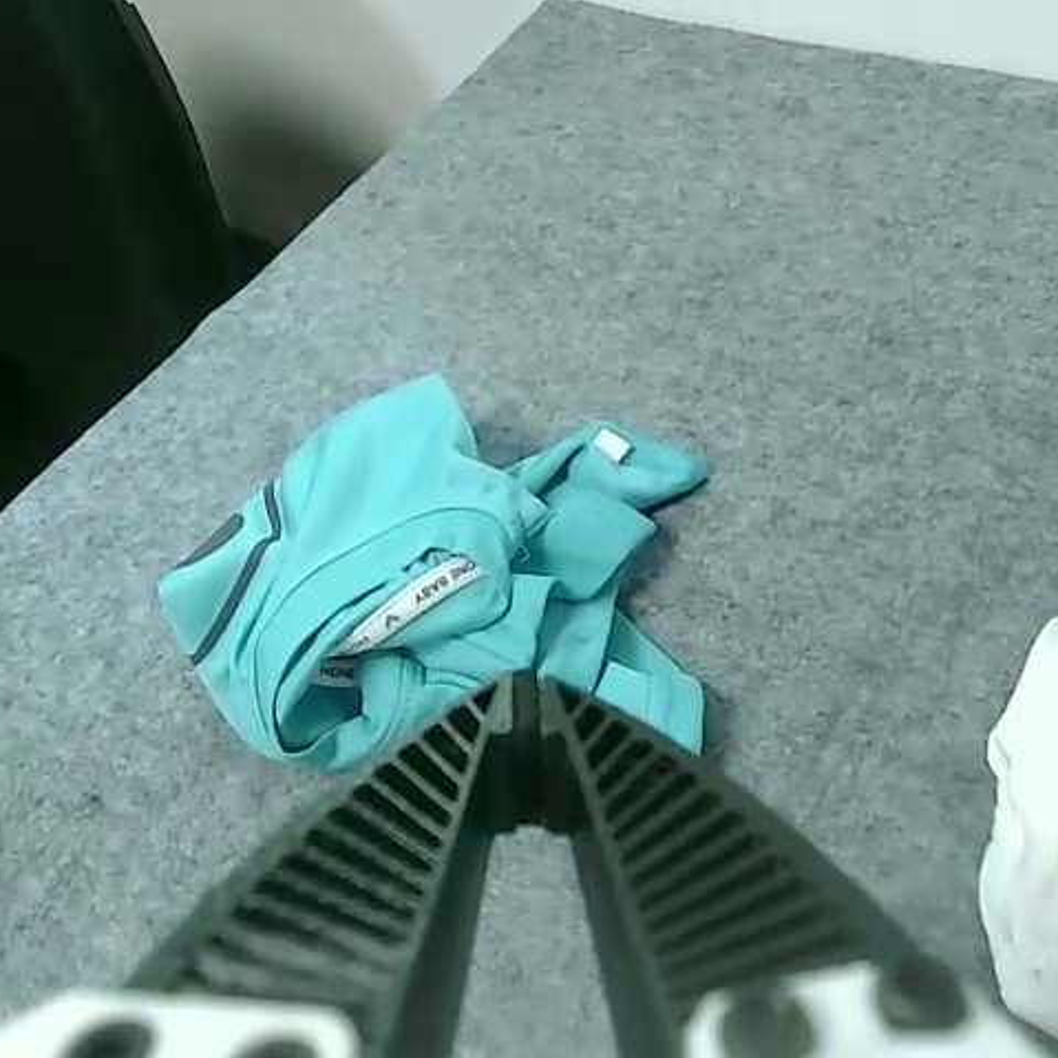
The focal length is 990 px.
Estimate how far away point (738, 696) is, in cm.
33.9
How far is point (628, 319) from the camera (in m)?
0.452
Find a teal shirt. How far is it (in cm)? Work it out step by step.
Location: (396, 573)
Edges: (161, 585), (629, 559)
Size in pixels = √((629 − 161)² + (585 − 559)²) = 469 px
Actual size ≈ 16.3 cm
Depth = focal length × actual size ÷ size in pixels = 990 × 16.3 ÷ 469 = 34.4 cm
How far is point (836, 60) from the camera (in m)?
0.529
